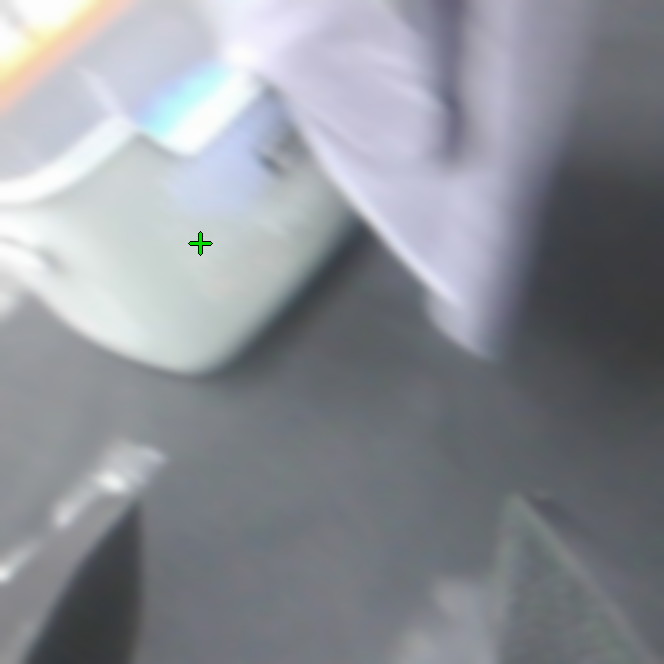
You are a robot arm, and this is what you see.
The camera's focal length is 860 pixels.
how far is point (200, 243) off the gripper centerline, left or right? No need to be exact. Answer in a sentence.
The TCP must translate sideways to align with point (200, 243), by 7 cm left.
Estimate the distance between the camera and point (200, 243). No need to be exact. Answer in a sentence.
By my estimate, point (200, 243) is 54 cm from the camera.
